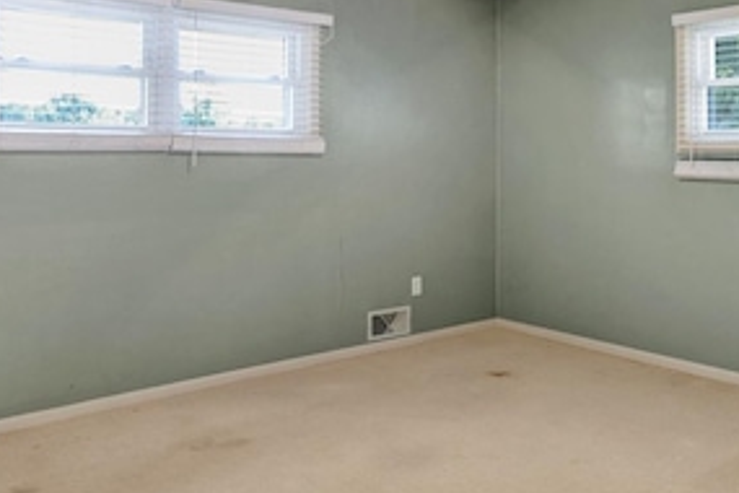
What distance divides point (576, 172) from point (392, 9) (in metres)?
1.56

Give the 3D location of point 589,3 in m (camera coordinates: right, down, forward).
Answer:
(1.39, -1.53, 4.73)

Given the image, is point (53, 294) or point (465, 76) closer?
point (53, 294)

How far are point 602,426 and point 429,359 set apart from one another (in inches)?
54.1

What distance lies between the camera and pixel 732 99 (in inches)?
160

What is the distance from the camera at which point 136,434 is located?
373 cm

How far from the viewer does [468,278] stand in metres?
5.43

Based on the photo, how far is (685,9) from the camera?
4.20 meters

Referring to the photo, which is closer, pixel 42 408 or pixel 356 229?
pixel 42 408

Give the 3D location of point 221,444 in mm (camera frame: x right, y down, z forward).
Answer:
(-592, 803, 3564)

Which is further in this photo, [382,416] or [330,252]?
[330,252]

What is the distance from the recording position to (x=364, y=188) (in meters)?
4.88

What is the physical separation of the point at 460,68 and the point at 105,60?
2296 millimetres

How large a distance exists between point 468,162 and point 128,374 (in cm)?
247

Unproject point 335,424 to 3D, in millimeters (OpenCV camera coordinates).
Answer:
(-129, 778, 3767)

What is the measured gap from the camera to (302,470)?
3.26 meters

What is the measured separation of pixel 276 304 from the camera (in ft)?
15.1

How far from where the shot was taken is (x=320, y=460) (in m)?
3.36

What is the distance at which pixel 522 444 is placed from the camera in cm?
345

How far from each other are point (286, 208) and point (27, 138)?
54.4 inches

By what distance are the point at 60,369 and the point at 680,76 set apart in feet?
11.4
